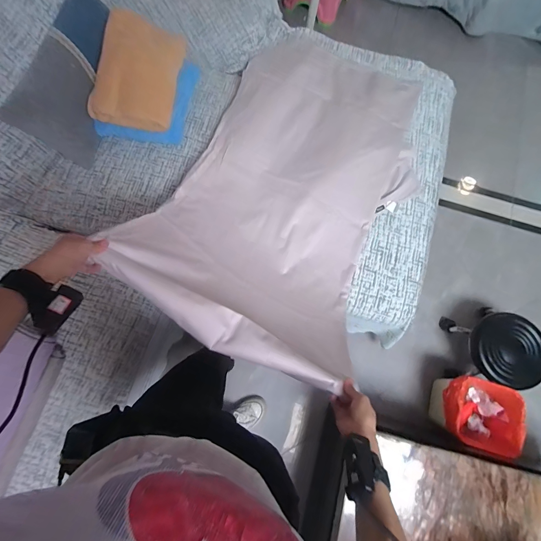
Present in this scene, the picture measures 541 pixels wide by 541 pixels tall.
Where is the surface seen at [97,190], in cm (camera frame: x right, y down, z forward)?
(-60.3, -27.9, 105.4)

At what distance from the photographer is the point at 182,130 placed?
111.1cm

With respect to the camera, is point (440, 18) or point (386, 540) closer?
point (386, 540)

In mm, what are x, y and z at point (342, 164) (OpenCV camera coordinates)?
(244, -359, 1018)

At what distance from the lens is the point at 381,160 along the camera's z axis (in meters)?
1.049

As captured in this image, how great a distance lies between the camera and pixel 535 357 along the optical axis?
3.792 ft

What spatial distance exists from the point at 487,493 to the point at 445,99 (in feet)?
4.441

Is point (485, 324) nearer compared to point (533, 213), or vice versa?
point (485, 324)

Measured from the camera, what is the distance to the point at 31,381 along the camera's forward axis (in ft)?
2.608

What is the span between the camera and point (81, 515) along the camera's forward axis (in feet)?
0.604

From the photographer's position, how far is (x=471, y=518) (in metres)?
0.849

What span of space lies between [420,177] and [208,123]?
2.617 feet

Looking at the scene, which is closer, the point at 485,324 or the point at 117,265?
the point at 117,265

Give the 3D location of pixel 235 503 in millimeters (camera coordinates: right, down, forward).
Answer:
(-27, 180, 233)

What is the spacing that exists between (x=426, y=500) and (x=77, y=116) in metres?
1.614

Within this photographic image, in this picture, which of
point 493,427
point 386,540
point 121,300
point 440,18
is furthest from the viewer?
point 440,18

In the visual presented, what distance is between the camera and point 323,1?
1.822 metres

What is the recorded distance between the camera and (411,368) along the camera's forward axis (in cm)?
131.7

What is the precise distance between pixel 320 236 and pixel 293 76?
642 mm

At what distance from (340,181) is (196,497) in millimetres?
959

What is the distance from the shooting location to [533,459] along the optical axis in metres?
1.310

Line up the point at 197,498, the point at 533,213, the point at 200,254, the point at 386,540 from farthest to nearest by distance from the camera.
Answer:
the point at 533,213 > the point at 200,254 > the point at 386,540 > the point at 197,498

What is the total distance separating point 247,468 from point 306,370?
26.1cm
